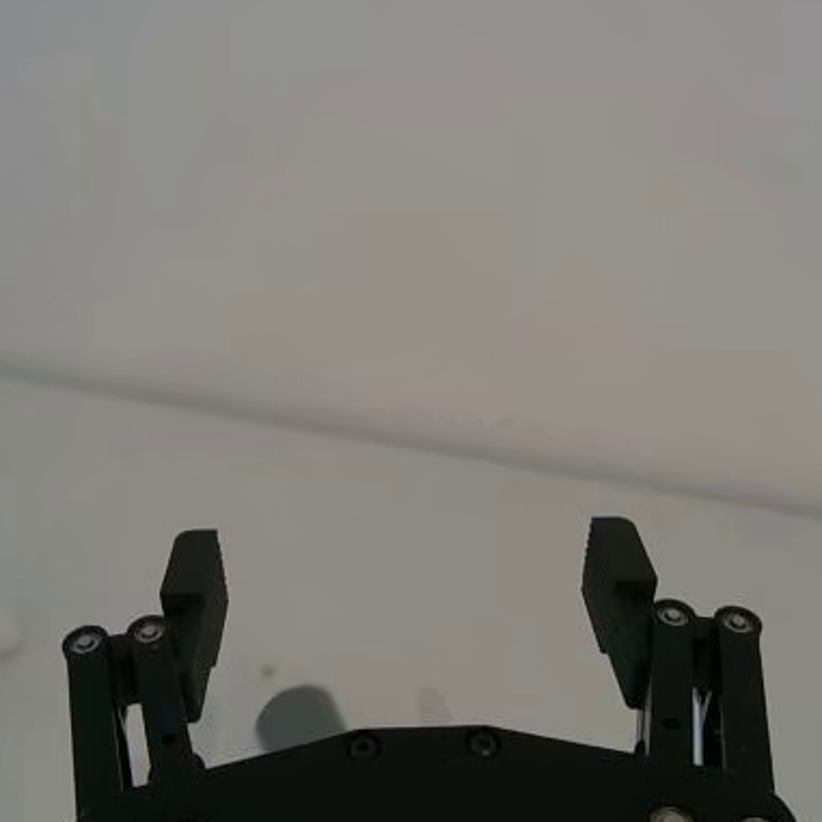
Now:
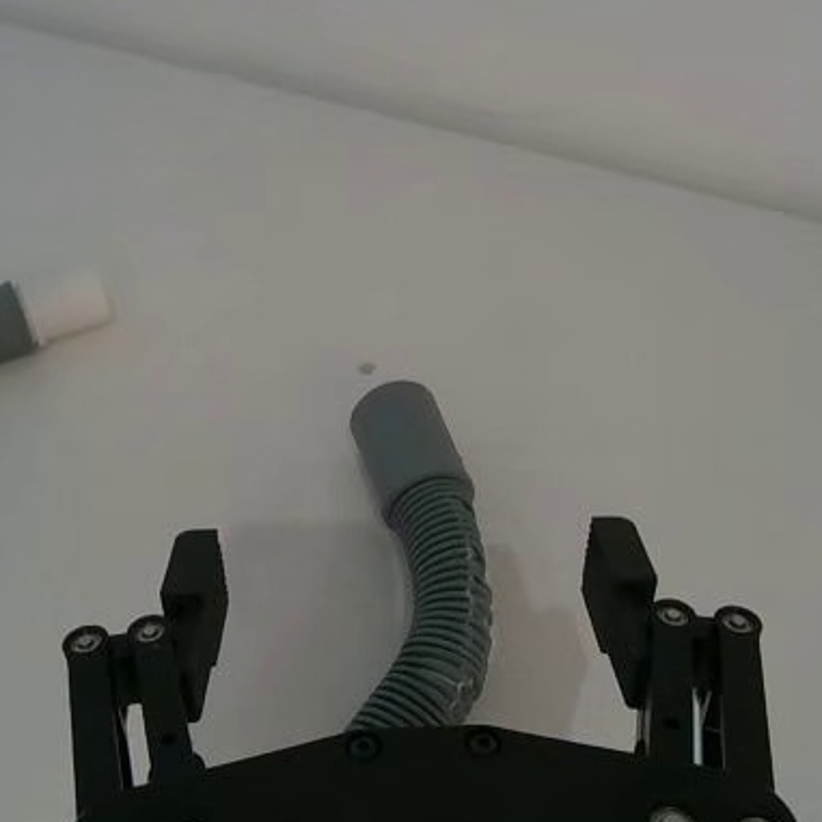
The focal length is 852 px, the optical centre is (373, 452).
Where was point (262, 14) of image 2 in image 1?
[159, 348]
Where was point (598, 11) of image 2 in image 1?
[444, 340]
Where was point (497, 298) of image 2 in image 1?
[381, 594]
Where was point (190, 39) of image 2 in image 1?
[95, 371]
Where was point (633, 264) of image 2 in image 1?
[497, 551]
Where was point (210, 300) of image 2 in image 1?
[118, 619]
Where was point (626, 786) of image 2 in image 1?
on the gripper
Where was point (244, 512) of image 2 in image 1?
out of view
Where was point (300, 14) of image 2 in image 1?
[193, 347]
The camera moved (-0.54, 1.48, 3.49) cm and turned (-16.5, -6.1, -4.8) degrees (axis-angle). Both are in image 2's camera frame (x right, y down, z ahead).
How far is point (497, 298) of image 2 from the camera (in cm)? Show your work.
Match in image 1: (381, 594)
Lens distortion: small
Corrected for the turn = (381, 594) rotated by (16.5, 6.1, 4.8) degrees = (471, 351)
Parallax in y = 351 - 298 = 53 px
Pixels from centre = 351 - 452 = -101 px
Depth = (focal length * move down - pixels from centre * move ahead) / parallax = (852 * 1.48 - (-101) * 3.49) / 53 = (1260.96 - (-352.49)) / 53 = 1613.45 / 53 = 30.4 cm
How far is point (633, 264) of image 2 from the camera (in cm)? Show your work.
Match in image 1: (497, 551)
Lens distortion: small
Corrected for the turn = (497, 551) rotated by (16.5, 6.1, 4.8) degrees = (595, 318)
Parallax in y = 318 - 264 = 54 px
Pixels from centre = 318 - 452 = -134 px
Depth = (focal length * move down - pixels from centre * move ahead) / parallax = (852 * 1.48 - (-134) * 3.49) / 54 = (1260.96 - (-467.66)) / 54 = 1728.62 / 54 = 32.0 cm
